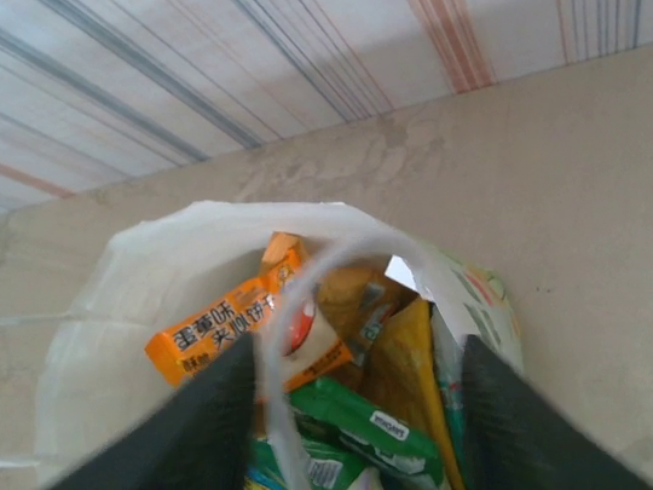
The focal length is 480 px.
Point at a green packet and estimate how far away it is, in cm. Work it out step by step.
Pixel: (333, 414)
Edge pixels: (290, 392), (444, 471)
Size in pixels = √((444 - 290)² + (471 - 392)²) = 173 px
True size ≈ 9.5 cm
Distance = focal length · true size / size in pixels = 480 · 9.5 / 173 = 26.4 cm
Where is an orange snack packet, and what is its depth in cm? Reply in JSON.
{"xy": [185, 347], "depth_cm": 25.8}
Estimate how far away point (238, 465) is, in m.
0.085
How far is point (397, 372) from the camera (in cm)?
33.3
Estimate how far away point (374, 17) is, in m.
0.385
